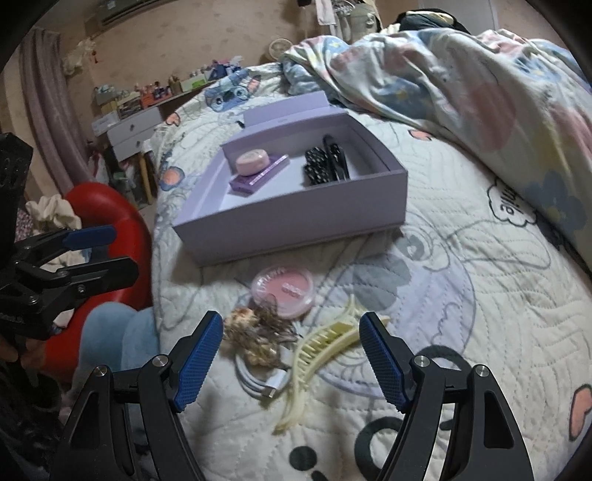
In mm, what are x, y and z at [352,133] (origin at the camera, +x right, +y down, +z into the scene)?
(94, -187, 314)

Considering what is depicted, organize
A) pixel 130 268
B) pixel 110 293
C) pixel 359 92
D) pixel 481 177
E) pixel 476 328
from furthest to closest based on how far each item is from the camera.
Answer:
pixel 110 293 → pixel 359 92 → pixel 481 177 → pixel 476 328 → pixel 130 268

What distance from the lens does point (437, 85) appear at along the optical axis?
0.929 feet

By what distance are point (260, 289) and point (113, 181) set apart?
1.694m

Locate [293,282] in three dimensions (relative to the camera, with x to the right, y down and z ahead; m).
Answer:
(0.001, 0.025, 0.191)

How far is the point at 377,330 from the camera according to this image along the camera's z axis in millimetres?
90

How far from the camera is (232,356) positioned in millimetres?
158

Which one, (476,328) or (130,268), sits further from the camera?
(476,328)

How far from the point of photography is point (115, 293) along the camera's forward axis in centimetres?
50.6

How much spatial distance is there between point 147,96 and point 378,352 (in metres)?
2.032

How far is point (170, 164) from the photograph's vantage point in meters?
0.449

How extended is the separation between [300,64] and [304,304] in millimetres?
866

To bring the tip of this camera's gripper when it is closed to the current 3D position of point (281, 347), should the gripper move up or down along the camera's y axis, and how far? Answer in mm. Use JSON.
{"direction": "down", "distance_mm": 30}

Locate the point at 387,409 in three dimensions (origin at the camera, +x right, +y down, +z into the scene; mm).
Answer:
(63, 103, 115)

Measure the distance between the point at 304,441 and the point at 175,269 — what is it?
211 millimetres

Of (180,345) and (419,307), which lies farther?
(419,307)

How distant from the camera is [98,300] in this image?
1.537 feet

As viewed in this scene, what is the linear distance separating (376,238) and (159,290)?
0.234m

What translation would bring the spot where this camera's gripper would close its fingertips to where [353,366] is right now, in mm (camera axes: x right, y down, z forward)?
(41, 42, 12)

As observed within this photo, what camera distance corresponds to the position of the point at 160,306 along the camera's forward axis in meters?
0.207

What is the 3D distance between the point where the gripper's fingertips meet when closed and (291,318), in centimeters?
4.4

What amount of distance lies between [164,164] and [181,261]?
36.8cm

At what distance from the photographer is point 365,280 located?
0.182 meters

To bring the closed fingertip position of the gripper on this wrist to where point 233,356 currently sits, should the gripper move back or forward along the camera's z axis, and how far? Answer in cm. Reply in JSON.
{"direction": "forward", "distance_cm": 2.8}

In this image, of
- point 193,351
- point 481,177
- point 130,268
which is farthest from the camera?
point 481,177

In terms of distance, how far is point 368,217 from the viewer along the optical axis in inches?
7.65

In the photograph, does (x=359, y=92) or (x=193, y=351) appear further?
(x=359, y=92)
